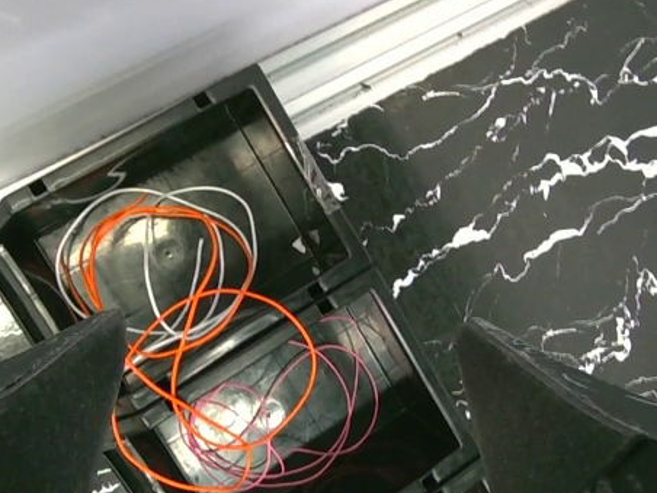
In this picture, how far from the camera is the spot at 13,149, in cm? About 31.6 cm.
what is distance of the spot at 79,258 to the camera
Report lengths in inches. 13.1 in from the camera.
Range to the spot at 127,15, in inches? Depth: 9.4 in.
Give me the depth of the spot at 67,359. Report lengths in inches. I'd estimate 4.1 in.
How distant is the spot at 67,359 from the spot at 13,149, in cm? roughly 26.2 cm
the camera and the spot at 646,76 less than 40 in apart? yes
